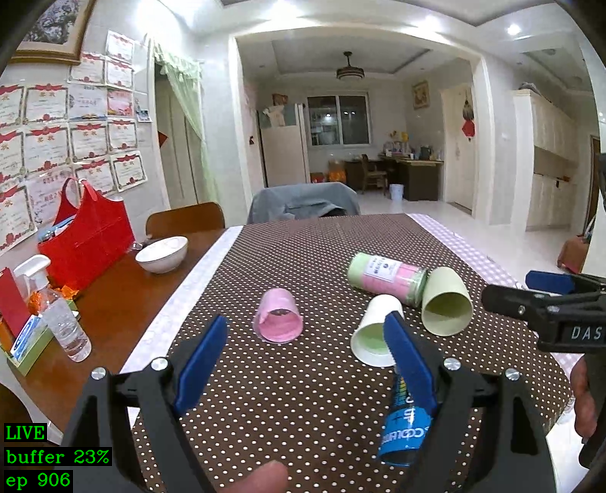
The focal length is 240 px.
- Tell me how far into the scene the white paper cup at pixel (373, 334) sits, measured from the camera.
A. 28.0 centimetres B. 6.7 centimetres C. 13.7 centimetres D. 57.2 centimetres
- A.
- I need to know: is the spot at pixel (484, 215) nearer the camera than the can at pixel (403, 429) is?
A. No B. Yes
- A.
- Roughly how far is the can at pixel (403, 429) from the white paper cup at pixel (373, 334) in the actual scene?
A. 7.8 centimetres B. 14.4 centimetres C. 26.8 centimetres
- B.
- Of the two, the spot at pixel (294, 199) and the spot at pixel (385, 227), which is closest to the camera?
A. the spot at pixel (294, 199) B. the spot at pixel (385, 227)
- B.
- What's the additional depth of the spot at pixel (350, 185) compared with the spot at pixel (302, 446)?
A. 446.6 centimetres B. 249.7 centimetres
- A.
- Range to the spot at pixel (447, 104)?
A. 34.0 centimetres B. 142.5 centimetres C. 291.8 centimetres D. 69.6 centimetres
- C.
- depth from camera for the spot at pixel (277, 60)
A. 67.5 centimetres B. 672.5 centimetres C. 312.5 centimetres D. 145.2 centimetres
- C.
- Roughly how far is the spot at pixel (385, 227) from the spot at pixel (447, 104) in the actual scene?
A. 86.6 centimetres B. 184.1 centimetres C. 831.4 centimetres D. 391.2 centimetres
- D.
